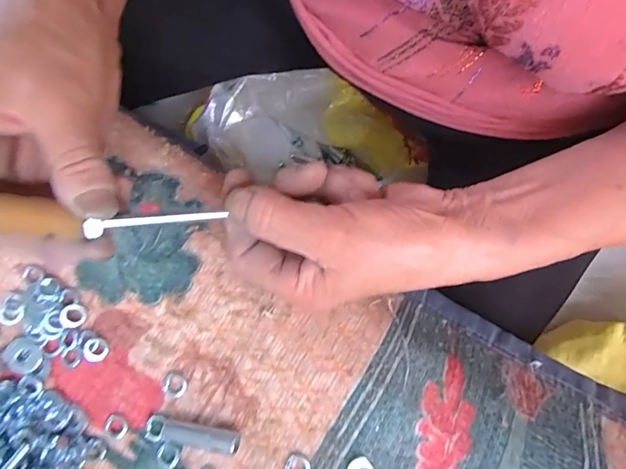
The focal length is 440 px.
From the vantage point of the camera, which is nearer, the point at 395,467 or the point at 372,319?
the point at 395,467

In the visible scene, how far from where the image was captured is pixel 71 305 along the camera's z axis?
26.7cm

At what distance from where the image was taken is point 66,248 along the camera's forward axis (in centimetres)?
20.2

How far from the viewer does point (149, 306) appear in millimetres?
263

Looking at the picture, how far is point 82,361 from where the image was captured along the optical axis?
0.265 m

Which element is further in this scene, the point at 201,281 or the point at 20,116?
the point at 201,281

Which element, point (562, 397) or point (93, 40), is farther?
point (562, 397)

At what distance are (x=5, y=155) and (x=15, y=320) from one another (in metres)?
0.121

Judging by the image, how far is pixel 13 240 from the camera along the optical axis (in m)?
0.194

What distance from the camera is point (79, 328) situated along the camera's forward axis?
26.9 centimetres

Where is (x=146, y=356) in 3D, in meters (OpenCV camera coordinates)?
(-0.098, 0.072, 0.260)

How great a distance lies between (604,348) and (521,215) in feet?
1.747

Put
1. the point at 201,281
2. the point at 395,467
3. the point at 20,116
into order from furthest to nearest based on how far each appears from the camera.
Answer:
the point at 201,281, the point at 395,467, the point at 20,116

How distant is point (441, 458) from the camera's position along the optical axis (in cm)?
22.7

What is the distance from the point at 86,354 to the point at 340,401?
0.153 metres

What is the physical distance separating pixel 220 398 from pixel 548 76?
0.247m

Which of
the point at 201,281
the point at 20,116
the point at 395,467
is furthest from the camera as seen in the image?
the point at 201,281

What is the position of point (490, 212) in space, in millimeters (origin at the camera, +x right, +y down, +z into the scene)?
(87, -10, 213)

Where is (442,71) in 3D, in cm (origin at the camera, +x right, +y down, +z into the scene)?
(8.4, -10.4, 28.6)

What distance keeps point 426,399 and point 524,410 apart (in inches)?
2.43

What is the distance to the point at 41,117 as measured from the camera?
0.189m

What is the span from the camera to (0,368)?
0.885ft

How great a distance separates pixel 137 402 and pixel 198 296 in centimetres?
7.2
